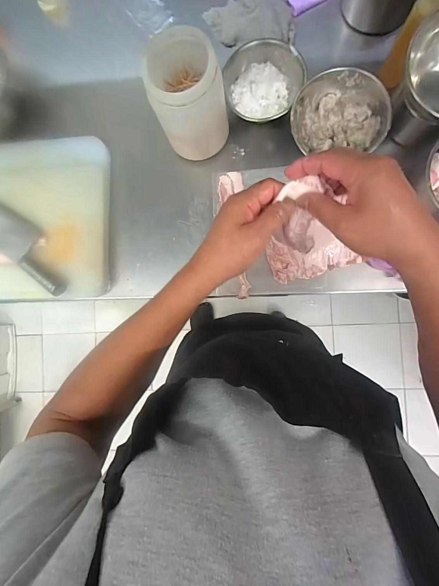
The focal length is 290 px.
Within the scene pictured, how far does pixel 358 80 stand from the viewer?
514 millimetres

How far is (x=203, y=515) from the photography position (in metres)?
0.175

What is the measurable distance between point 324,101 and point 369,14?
184 millimetres

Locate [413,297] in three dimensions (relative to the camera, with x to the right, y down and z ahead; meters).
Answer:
(0.199, 0.004, 0.294)

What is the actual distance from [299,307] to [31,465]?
4.183ft

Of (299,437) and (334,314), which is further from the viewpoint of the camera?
(334,314)

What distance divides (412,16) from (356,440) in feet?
2.027

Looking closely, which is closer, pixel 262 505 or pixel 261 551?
pixel 261 551

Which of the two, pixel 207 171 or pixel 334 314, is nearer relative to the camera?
pixel 207 171

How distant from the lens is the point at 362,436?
9.23 inches

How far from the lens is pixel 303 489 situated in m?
0.190

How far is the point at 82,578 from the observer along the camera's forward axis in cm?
15.6

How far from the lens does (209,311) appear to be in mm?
1353

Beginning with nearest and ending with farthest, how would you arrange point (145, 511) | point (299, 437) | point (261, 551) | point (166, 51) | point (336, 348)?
point (261, 551) → point (145, 511) → point (299, 437) → point (166, 51) → point (336, 348)

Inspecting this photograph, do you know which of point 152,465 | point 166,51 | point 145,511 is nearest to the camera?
point 145,511

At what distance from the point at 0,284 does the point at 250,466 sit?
0.807 meters

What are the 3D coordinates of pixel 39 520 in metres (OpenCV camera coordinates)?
(-0.126, 0.160, 0.202)

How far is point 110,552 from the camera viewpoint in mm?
165

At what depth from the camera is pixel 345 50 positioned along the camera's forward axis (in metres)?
0.613

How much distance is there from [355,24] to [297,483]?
2.598 ft

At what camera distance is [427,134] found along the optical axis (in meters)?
0.511

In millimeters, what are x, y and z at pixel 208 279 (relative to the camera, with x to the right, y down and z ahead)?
(-13, -15, 321)

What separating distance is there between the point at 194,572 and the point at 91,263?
0.552 m
